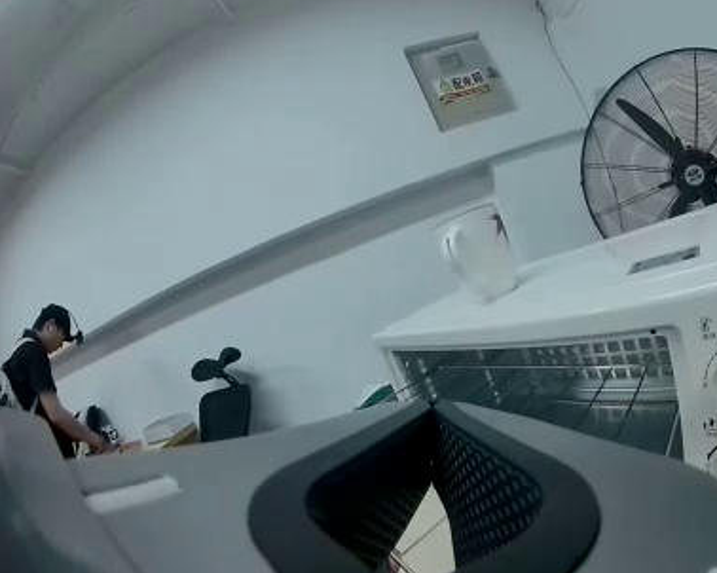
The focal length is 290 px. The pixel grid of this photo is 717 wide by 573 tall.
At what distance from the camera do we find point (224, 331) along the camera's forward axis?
1561 millimetres

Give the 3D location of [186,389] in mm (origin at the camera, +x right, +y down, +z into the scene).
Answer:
(-1022, 599, 1631)

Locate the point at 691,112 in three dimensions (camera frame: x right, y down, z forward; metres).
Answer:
(0.901, -0.495, 0.370)

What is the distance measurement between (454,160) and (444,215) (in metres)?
0.276

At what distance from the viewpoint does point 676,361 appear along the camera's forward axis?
0.090 m

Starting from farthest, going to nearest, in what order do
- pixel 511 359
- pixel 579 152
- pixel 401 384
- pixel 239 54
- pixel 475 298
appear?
1. pixel 239 54
2. pixel 579 152
3. pixel 511 359
4. pixel 401 384
5. pixel 475 298

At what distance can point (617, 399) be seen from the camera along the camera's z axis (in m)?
0.303

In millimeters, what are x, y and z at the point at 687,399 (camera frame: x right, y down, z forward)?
(169, 68, 85)

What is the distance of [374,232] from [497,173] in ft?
2.210

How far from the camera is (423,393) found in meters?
0.383

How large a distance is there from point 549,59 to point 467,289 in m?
1.717

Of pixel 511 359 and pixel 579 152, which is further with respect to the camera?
pixel 579 152

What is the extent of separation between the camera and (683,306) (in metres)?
0.079

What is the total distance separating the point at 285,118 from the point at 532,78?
51.13 inches

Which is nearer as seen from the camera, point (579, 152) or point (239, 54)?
point (579, 152)

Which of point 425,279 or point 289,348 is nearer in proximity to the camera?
point 425,279

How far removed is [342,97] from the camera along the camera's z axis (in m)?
1.279

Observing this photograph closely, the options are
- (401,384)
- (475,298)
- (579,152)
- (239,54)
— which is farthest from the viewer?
(239,54)

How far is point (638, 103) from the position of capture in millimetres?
496

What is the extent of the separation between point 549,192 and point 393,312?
98.5cm

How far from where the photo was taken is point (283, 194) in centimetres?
133.7

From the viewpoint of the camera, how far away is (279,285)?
4.906ft

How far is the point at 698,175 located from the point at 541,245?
788 millimetres
